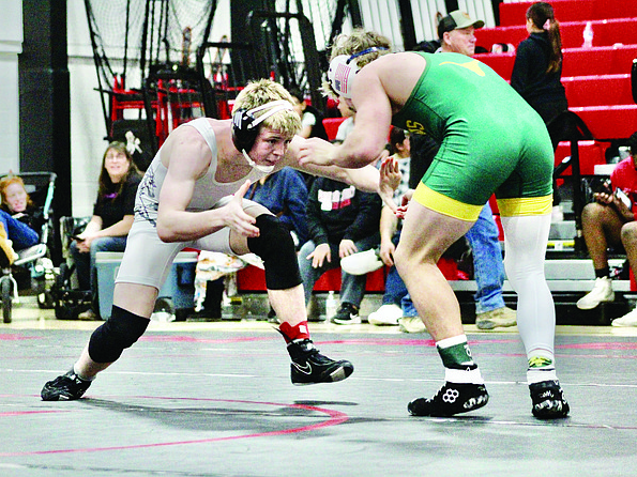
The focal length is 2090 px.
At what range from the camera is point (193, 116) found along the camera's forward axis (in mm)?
22982

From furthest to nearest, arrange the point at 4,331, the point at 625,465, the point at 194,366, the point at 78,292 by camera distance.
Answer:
the point at 78,292
the point at 4,331
the point at 194,366
the point at 625,465

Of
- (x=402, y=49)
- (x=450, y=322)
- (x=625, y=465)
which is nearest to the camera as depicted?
(x=625, y=465)

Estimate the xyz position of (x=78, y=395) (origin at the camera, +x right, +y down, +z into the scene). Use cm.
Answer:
(-81, 53, 710)

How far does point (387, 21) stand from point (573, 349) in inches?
483

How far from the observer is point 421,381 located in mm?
7672

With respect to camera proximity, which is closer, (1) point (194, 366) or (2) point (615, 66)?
(1) point (194, 366)

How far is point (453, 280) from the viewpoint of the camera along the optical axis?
46.6ft

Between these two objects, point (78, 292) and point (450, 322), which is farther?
point (78, 292)

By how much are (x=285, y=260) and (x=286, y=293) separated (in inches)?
4.4

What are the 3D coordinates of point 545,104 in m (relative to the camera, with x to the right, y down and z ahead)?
(1.59, -0.94, 14.67)

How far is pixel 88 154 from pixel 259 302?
10065 millimetres

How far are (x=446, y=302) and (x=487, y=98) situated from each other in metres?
0.60

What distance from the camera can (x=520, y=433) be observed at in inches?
209

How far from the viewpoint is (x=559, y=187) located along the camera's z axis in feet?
53.6

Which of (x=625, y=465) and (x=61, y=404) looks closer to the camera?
(x=625, y=465)

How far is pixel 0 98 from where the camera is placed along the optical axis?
23.1 metres

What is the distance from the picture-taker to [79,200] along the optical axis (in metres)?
25.2

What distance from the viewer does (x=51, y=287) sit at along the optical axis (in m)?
17.6

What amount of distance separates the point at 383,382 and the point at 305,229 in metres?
7.49

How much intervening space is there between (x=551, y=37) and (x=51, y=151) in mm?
10065

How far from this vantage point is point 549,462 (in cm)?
450

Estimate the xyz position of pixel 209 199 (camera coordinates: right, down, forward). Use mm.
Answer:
(-372, -133, 7130)
